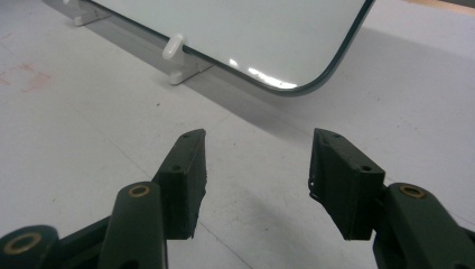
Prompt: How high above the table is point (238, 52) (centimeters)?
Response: 3.9 centimeters.

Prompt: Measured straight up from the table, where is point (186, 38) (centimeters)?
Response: 3.6 centimeters.

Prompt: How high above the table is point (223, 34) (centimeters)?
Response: 4.4 centimeters.

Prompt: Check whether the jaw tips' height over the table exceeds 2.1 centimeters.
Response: Yes.

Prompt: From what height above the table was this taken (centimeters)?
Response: 13.2 centimeters.

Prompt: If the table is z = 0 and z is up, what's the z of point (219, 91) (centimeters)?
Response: 0.0 centimeters.

